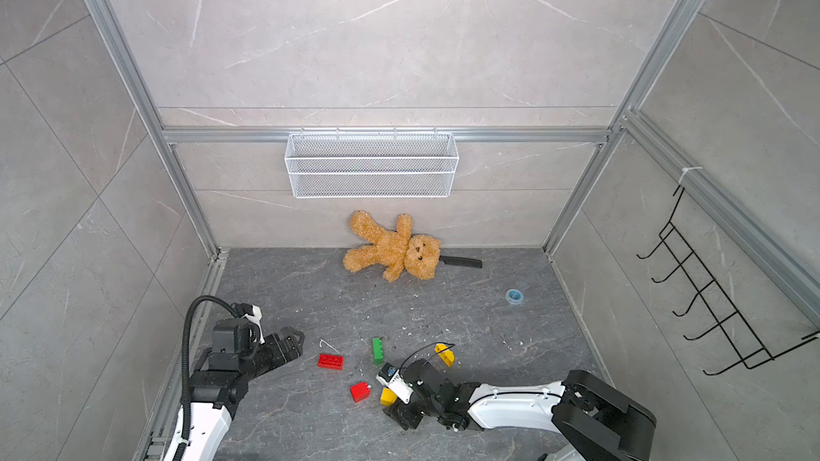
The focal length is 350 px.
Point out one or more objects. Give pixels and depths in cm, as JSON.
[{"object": "blue tape roll", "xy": [514, 296], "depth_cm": 110.3}, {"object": "brown teddy bear", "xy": [398, 250], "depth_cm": 113.4}, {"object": "black comb", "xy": [464, 262], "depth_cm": 119.6}]
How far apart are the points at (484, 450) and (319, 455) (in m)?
0.38
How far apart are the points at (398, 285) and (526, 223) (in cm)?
49.0
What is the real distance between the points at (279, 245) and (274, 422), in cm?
62.5
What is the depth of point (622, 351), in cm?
93.9
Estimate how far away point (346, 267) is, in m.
1.12
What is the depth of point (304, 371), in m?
0.95
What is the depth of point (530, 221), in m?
1.19
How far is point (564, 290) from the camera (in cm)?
119.1
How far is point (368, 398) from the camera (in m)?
0.90
